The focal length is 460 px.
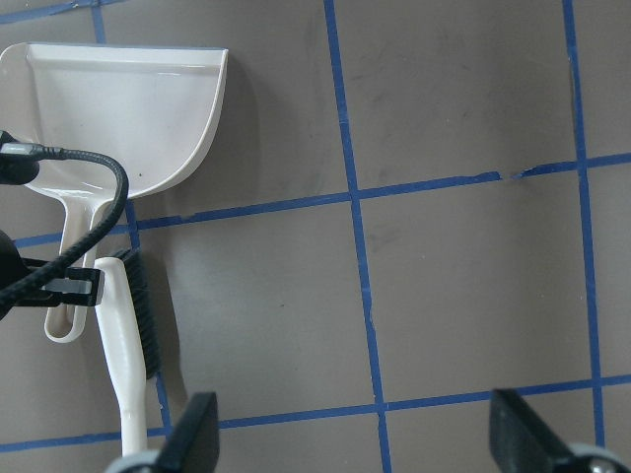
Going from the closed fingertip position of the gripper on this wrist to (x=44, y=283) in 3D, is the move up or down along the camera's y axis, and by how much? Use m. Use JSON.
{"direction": "up", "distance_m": 0.027}

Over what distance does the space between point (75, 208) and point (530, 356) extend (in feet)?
1.610

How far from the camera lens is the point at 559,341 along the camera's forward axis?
0.493m

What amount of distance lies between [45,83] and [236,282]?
29.0 cm

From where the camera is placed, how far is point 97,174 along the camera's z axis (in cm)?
49.2

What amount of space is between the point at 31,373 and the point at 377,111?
0.492m

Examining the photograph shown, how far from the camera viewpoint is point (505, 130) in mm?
470

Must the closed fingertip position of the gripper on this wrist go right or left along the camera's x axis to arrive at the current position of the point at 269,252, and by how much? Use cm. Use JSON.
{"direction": "left", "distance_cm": 6.7}

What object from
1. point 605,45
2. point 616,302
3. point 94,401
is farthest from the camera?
point 94,401

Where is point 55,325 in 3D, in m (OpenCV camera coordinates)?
(-0.228, 0.079, 0.390)

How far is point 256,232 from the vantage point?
49.4cm

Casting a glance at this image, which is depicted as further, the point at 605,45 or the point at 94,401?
the point at 94,401

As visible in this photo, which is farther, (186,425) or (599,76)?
(599,76)

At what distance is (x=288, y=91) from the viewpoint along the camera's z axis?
1.559 ft

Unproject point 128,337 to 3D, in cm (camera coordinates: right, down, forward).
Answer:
(-19.4, 10.5, 45.9)

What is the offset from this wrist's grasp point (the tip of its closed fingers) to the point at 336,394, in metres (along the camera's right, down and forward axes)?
(0.006, 0.121, 0.351)

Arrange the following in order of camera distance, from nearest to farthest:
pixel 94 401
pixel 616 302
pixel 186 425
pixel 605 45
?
pixel 186 425 → pixel 605 45 → pixel 616 302 → pixel 94 401

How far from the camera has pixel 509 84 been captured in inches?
18.30

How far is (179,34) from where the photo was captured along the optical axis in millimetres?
472

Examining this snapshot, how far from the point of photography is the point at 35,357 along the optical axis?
20.58 inches

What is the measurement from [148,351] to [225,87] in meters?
0.295

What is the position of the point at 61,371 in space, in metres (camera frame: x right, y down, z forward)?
(-0.299, 0.160, 0.523)

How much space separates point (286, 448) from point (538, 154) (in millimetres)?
425

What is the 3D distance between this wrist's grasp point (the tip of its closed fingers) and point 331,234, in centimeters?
33.6

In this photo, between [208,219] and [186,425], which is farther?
[208,219]

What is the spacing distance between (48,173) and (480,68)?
1.508 feet

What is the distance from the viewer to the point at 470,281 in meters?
0.490
